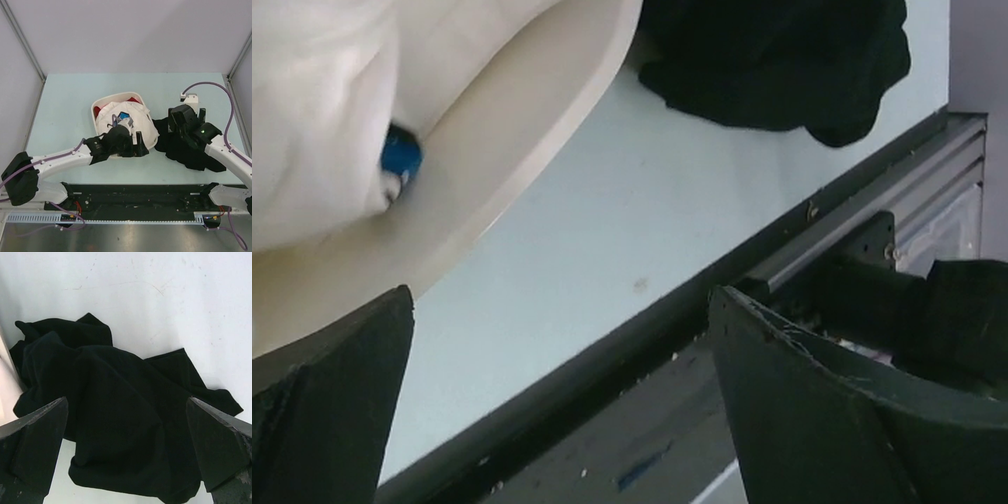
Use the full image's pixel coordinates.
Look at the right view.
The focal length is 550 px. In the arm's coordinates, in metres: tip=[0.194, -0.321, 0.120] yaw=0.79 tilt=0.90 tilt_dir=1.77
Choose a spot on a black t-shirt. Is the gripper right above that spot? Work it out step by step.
Black t-shirt: pixel (769, 8)
Where the gripper would land: (412, 241)
Gap right in the picture ≈ 0.141 m
Gap up in the picture ≈ 0.100 m
Picture right, in the arm's axes = (cos(yaw), sin(yaw)) = (cos(0.79), sin(0.79)) = (0.704, 0.710)
Picture up, in the arm's axes = (-sin(yaw), cos(yaw)) = (-0.710, 0.704)
Move = gap right × picture right + gap up × picture up = 0.141 × (0.704, 0.710) + 0.100 × (-0.710, 0.704) = (0.028, 0.171) m
Goal = tip + move = (0.194, -0.321) + (0.028, 0.171) = (0.222, -0.150) m
Length of the move = √(0.028² + 0.171²) = 0.173 m
Lined up (within 0.02 m)? 0.173 ≥ 0.02, so no
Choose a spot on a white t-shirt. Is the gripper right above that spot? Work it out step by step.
White t-shirt: pixel (265, 77)
Where the gripper would land: (412, 241)
Gap right in the picture ≈ -0.062 m
Gap up in the picture ≈ 0.058 m
Picture right, in the arm's axes = (cos(yaw), sin(yaw)) = (cos(0.79), sin(0.79)) = (0.704, 0.710)
Picture up, in the arm's axes = (-sin(yaw), cos(yaw)) = (-0.710, 0.704)
Move = gap right × picture right + gap up × picture up = -0.062 × (0.704, 0.710) + 0.058 × (-0.710, 0.704) = (-0.085, -0.003) m
Goal = tip + move = (0.194, -0.321) + (-0.085, -0.003) = (0.109, -0.324) m
Length of the move = √((-0.085)² + (-0.003)²) = 0.085 m
Lined up (within 0.02 m)? 0.085 ≥ 0.02, so no
